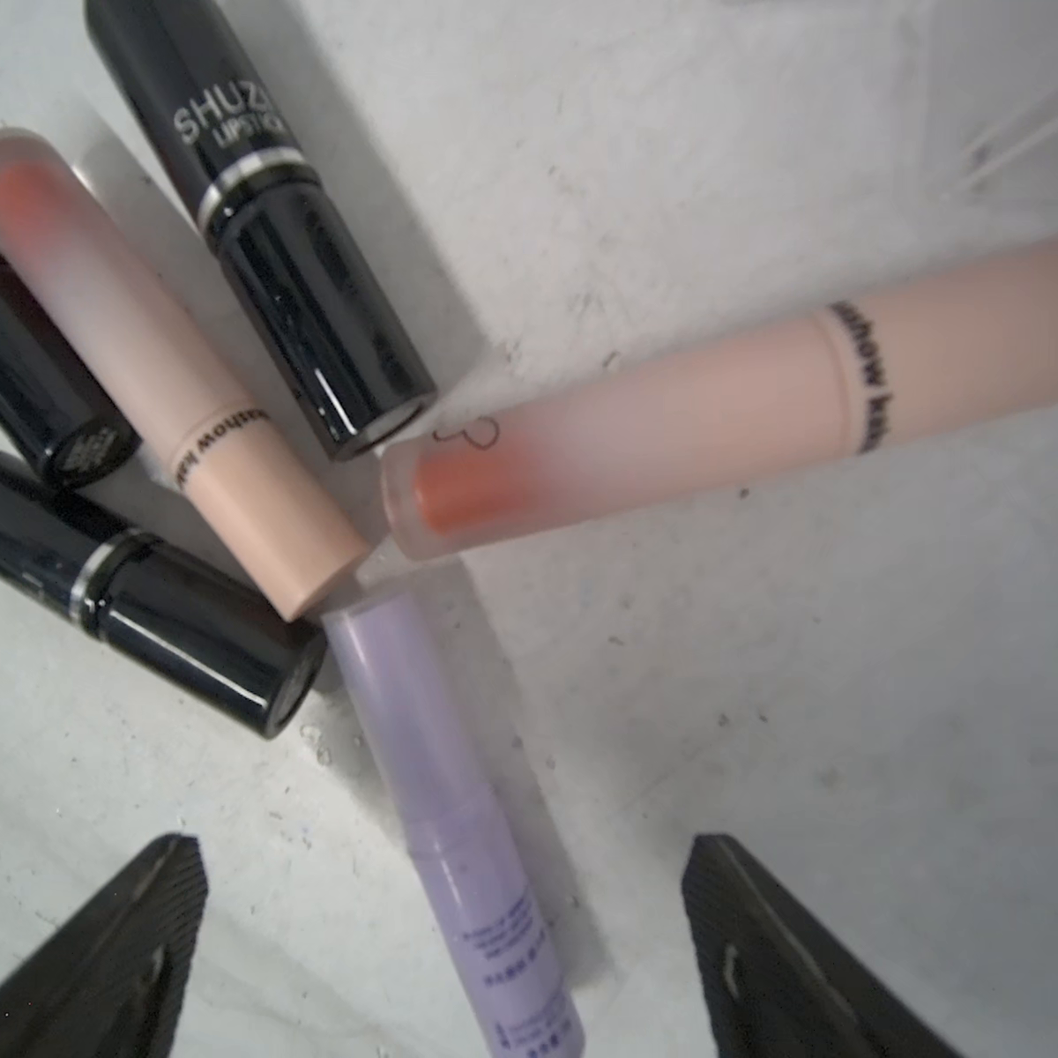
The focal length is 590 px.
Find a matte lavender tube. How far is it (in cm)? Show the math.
Location: (463, 850)
Edges: (410, 852), (503, 816)
Size in pixels = sqrt((503 - 410)^2 + (852 - 816)^2) = 100 px
Physical size ≈ 1.7 cm
Depth = focal length * physical size / size in pixels = 590 * 1.7 / 100 = 10.0 cm
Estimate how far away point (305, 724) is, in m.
0.12
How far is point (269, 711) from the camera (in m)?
0.10
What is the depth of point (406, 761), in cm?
9.9
